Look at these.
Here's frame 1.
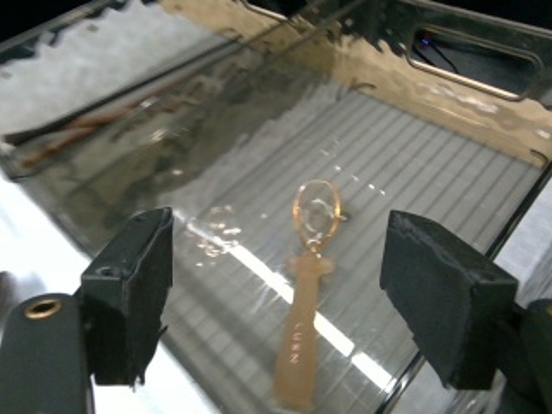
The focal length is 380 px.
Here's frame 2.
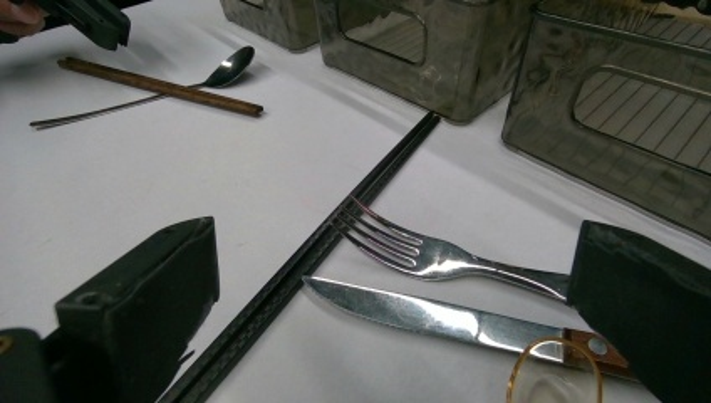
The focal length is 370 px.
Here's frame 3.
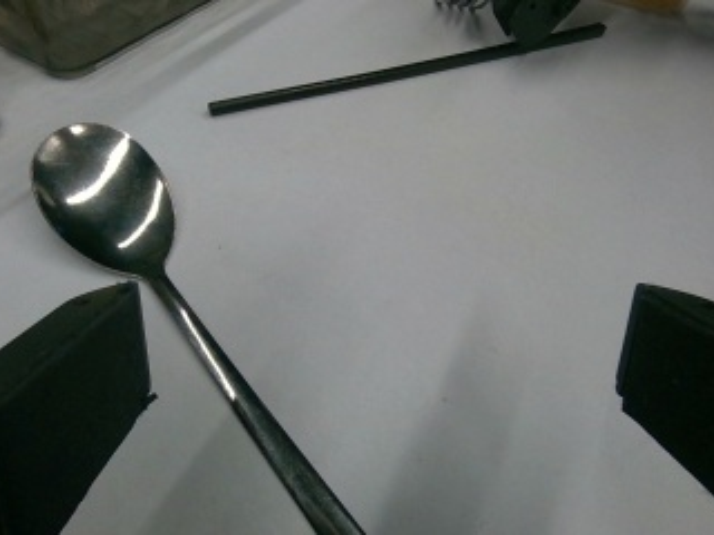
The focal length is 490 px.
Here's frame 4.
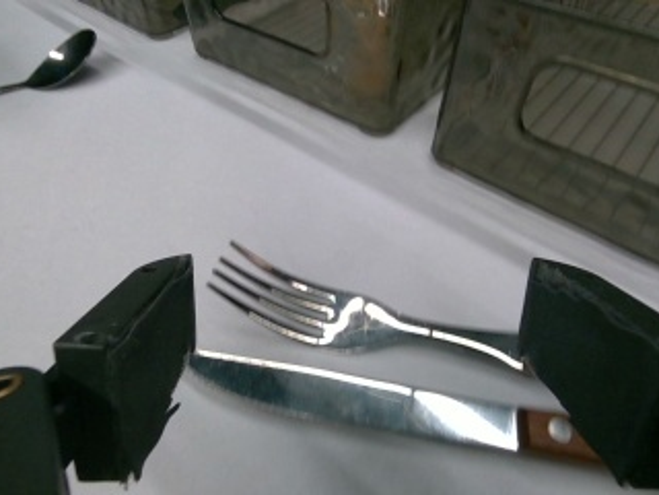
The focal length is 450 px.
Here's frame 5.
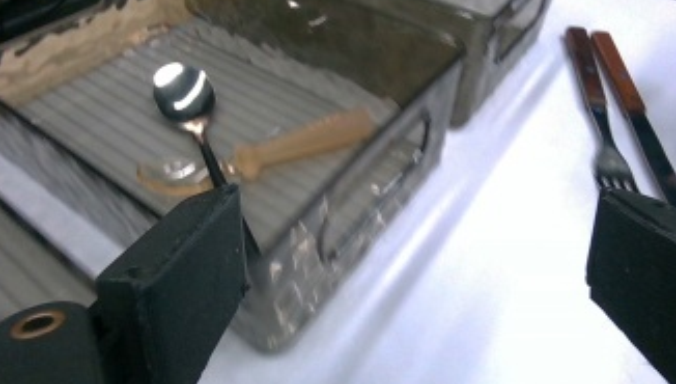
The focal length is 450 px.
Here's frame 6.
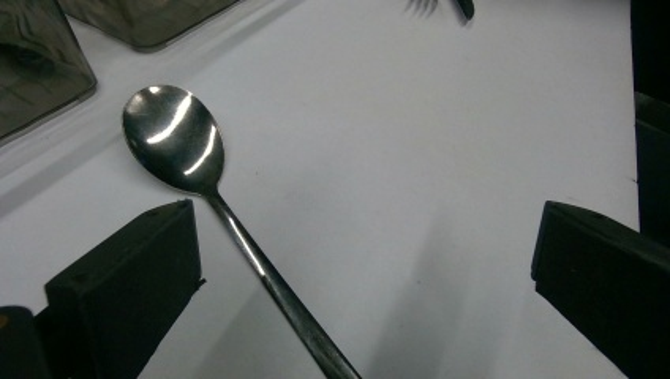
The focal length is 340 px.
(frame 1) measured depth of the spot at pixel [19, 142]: 29.1 cm
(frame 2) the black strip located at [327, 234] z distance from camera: 18.6 cm
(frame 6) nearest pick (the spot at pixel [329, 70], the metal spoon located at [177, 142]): The metal spoon located at [177, 142]
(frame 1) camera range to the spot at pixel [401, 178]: 25.9 cm
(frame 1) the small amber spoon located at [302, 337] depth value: 19.1 cm
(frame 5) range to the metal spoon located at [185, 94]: 28.6 cm
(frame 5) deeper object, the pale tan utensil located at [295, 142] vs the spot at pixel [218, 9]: The spot at pixel [218, 9]
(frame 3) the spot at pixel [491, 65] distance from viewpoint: 25.0 cm
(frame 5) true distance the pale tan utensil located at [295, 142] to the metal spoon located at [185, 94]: 8.1 cm
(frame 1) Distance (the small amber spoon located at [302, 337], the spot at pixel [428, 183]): 13.4 cm
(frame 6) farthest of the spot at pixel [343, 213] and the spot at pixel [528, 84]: The spot at pixel [528, 84]
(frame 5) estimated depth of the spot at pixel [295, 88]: 31.2 cm
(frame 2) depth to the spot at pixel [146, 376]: 6.1 cm
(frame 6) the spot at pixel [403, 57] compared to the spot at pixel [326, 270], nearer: The spot at pixel [326, 270]
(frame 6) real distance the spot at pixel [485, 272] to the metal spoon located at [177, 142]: 13.7 cm
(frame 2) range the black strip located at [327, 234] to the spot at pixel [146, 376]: 12.7 cm
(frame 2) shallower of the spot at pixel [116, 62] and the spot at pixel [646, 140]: The spot at pixel [646, 140]
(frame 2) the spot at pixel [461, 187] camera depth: 20.1 cm
